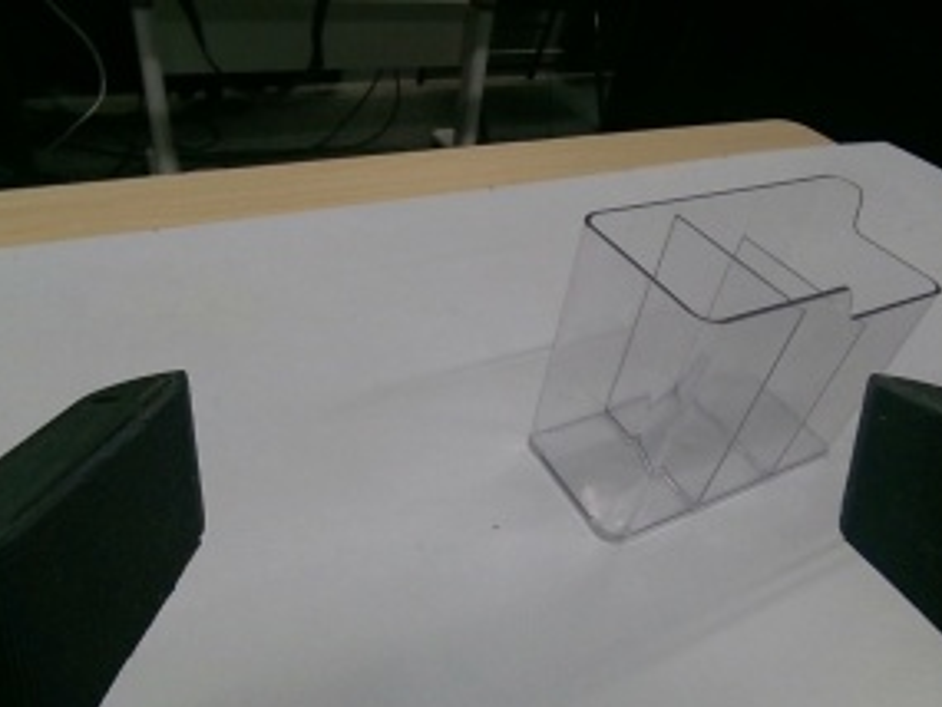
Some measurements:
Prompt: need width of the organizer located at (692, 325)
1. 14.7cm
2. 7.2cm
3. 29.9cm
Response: 1

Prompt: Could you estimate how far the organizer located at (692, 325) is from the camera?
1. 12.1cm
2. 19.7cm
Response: 2

